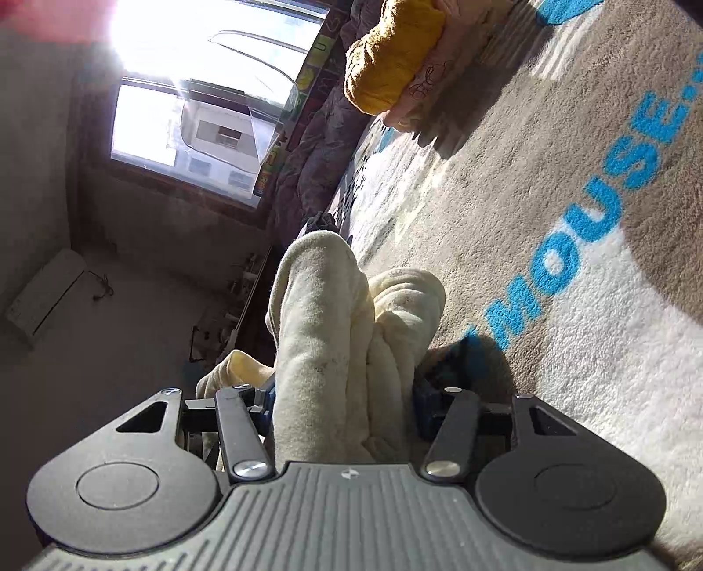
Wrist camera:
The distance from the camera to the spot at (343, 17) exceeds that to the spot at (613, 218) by 1.09 metres.
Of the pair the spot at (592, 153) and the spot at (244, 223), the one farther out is the spot at (244, 223).
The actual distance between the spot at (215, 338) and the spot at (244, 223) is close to 0.79 metres.
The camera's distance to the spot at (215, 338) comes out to 2.04 metres.
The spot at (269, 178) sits 1.82 metres from the camera.
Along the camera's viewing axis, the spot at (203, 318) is 2.15 metres out.
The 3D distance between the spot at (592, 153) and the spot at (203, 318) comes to 2.34 metres.
